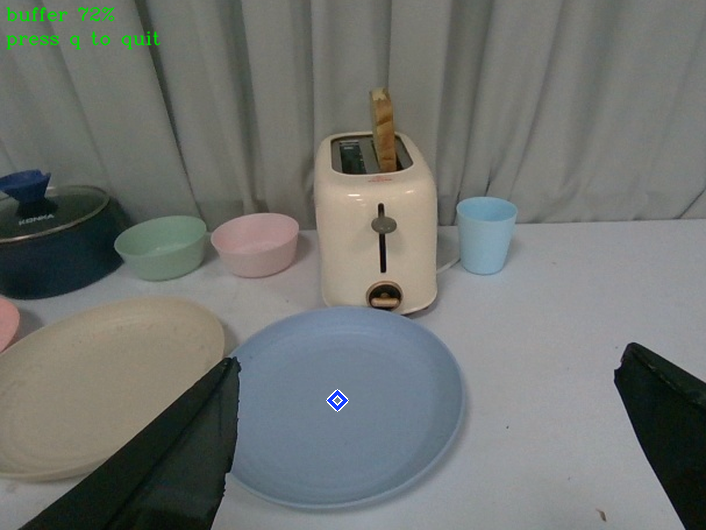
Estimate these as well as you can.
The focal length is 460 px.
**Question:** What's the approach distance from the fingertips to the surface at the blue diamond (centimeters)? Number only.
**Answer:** 23

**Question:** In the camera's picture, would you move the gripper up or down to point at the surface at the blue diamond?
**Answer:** down

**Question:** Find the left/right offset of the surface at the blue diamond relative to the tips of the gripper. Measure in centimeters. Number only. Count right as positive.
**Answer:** -4

